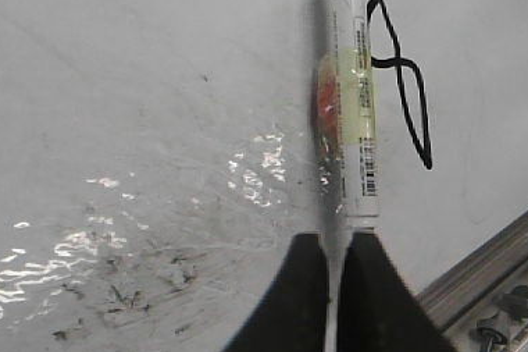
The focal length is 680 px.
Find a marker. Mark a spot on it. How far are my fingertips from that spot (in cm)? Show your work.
Where the fingertips would meet: pixel (336, 282), depth ~ 11.6 cm
Marker: pixel (352, 46), depth ~ 28.6 cm
Ahead = object depth - fingertip depth = 28.6 - 11.6 = 17.0 cm
Right of the fingertips ~ 0.6 cm
Down from the fingertips ~ -5.0 cm
Straight-line distance = sqrt(ahead**2 + right**2 + down**2) = sqrt(17.0**2 + 0.6**2 + (-5.0)**2) = 17.7 cm
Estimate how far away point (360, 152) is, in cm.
28.7
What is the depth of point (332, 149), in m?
0.297
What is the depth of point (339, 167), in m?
0.297
